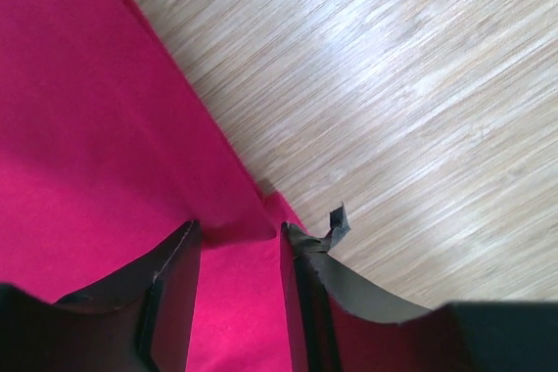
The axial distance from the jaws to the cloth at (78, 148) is 2 centimeters.
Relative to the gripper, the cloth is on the left.
